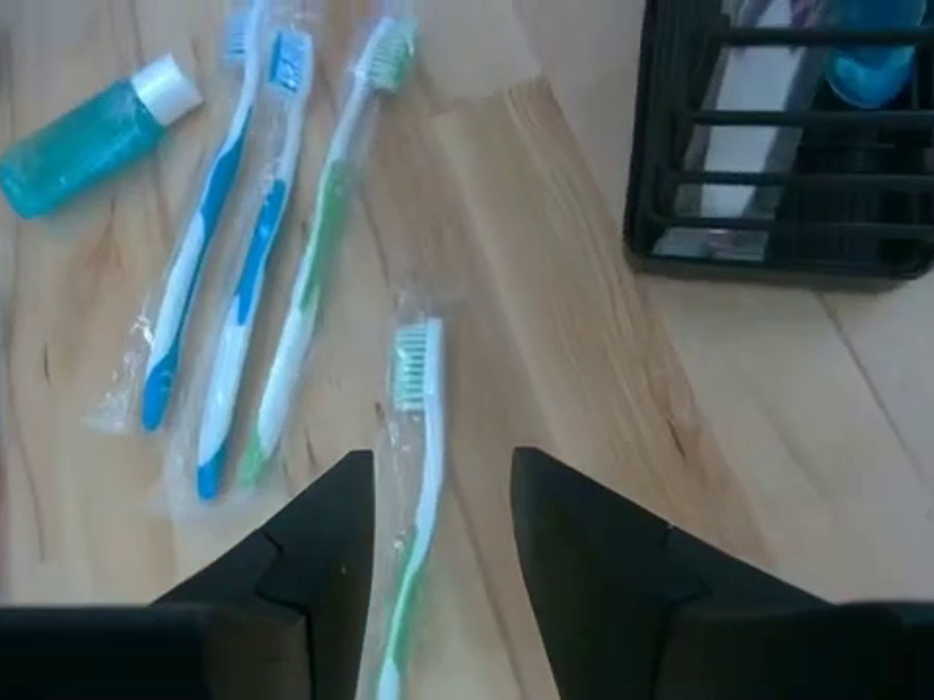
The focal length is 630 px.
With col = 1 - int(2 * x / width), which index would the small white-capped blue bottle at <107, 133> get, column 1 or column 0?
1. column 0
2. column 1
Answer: 2.
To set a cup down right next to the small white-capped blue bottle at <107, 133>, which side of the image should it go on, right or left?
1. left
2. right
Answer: 1.
